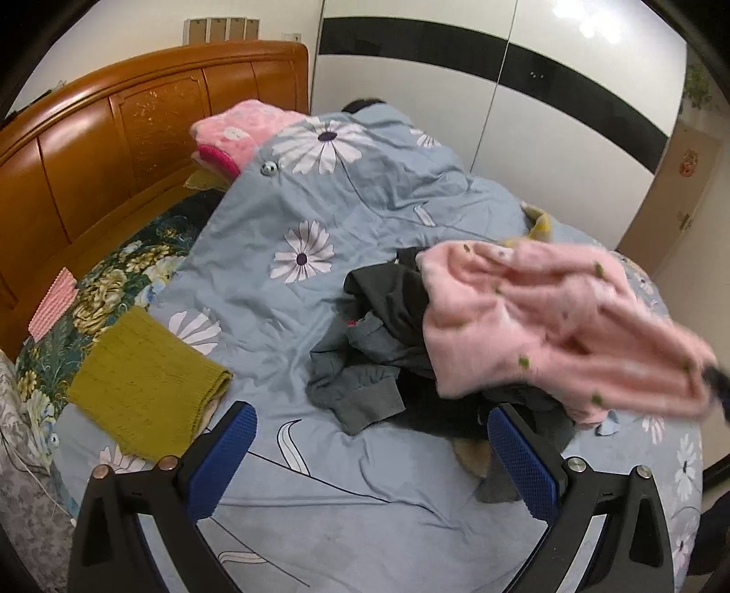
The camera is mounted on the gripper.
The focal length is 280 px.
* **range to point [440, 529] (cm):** 30.0
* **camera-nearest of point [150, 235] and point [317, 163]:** point [317, 163]
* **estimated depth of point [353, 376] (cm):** 39.4
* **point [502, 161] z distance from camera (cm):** 145.9
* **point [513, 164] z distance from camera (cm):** 143.8
